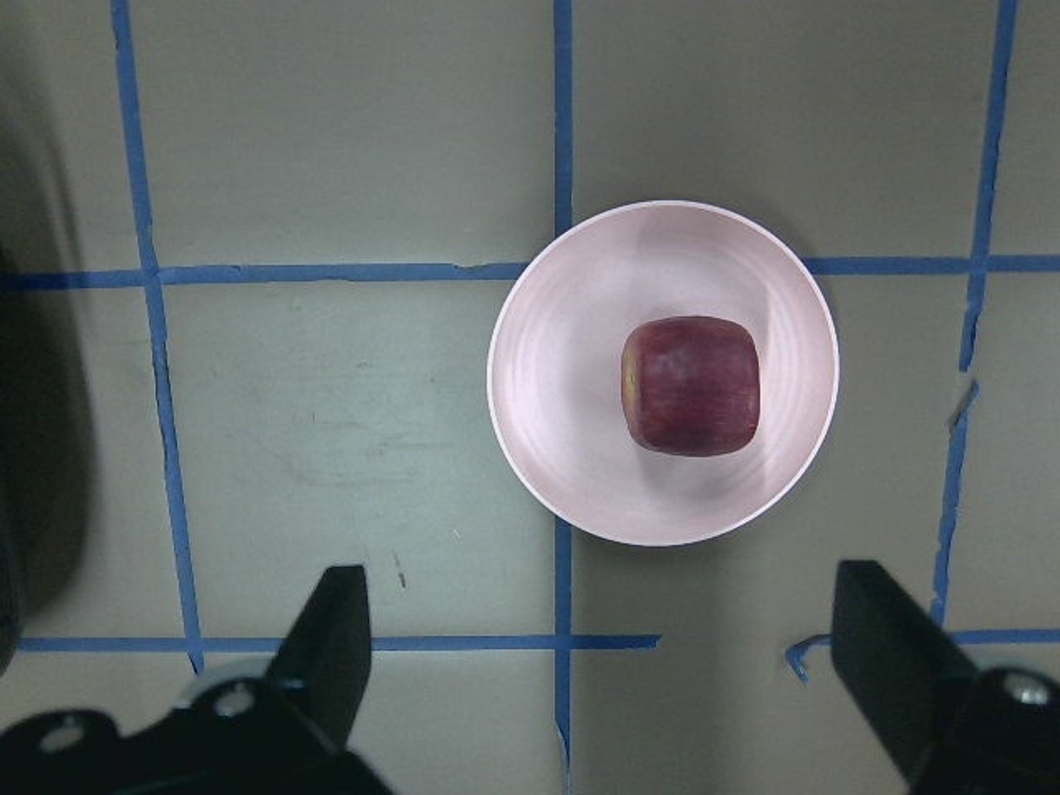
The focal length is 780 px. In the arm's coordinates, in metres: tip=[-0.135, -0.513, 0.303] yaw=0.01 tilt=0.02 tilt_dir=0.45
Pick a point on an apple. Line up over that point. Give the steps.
Apple: at (689, 368)
Where the gripper would land: (566, 359)
Gap right in the image ≈ 0.059 m
Gap up in the image ≈ 0.005 m
Image right, in the arm's axes = (cos(yaw), sin(yaw)) = (cos(0.01), sin(0.01)) = (1.000, 0.010)
Image up, in the arm's axes = (-sin(yaw), cos(yaw)) = (-0.010, 1.000)
Move = gap right × image right + gap up × image up = 0.059 × (1.000, 0.010) + 0.005 × (-0.010, 1.000) = (0.059, 0.006) m
Goal = tip + move = (-0.135, -0.513) + (0.059, 0.006) = (-0.076, -0.507) m
Length of the move = √(0.059² + 0.006²) = 0.059 m
Already lined up (within 0.02 m)? 0.059 ≥ 0.02, so no
